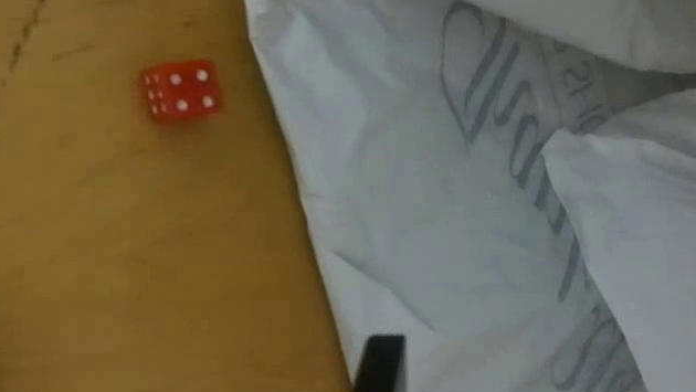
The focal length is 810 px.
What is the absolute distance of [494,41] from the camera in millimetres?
286

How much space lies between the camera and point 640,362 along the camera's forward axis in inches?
11.25

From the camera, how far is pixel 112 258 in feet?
0.761

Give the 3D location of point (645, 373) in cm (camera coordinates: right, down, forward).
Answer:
(11.0, 6.6, 28.5)

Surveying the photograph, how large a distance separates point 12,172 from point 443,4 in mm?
138

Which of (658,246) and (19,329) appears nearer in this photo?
(19,329)

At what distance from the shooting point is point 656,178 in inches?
11.61

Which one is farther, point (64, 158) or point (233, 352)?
point (233, 352)

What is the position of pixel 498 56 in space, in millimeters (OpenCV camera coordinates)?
(54, -49, 288)

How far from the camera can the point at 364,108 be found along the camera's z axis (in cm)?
25.8

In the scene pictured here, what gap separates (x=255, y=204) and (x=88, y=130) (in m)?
0.050

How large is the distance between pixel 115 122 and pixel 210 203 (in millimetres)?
34

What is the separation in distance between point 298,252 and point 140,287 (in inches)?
1.93

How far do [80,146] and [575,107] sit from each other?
176 millimetres

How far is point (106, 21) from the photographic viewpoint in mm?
232

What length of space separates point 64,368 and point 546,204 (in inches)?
6.67

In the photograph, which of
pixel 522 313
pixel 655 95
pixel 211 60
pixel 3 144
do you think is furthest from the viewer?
pixel 655 95

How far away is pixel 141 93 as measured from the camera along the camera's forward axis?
23.7cm

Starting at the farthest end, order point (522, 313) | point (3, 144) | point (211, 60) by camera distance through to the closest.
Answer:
1. point (522, 313)
2. point (211, 60)
3. point (3, 144)

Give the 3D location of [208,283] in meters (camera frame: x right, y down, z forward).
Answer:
(-0.040, 0.026, 0.245)

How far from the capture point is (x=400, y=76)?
26.4cm

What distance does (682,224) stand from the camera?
289 mm

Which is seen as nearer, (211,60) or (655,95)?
(211,60)
